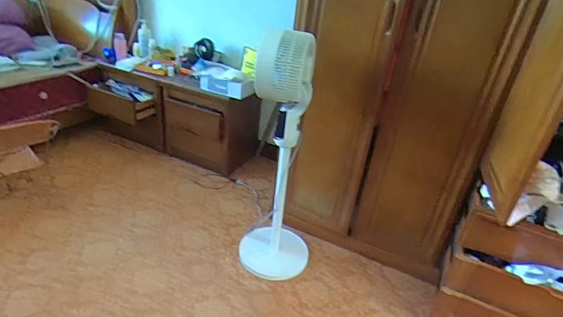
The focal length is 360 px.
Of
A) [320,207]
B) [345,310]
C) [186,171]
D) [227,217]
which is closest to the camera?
[345,310]

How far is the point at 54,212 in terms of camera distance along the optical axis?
1726mm

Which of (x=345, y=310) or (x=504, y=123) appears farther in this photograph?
(x=345, y=310)

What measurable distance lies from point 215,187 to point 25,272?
95.8cm

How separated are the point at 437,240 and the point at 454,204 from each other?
0.201 metres

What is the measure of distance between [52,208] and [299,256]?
48.37 inches

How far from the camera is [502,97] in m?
1.163

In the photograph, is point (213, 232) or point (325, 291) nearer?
point (325, 291)

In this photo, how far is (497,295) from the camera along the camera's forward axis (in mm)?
1197

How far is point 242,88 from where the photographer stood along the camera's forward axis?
188.5 centimetres

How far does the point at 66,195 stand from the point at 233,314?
1117 mm

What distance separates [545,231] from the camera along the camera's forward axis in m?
1.094

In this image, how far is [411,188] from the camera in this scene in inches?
63.71

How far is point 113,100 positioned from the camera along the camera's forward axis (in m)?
2.210

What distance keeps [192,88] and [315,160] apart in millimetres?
892

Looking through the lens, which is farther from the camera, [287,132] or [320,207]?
[320,207]

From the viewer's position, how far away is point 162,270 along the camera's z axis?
149.2 centimetres

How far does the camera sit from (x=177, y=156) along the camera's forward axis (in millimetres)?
2315

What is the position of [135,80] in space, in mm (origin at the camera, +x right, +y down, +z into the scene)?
(-894, -479, 2186)

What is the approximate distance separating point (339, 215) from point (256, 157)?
77.5 centimetres

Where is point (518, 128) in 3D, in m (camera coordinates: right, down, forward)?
(0.710, -0.089, 1.068)

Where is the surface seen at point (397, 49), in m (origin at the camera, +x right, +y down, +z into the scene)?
(0.467, -0.438, 1.430)

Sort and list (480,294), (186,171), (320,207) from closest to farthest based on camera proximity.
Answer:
(480,294) → (320,207) → (186,171)
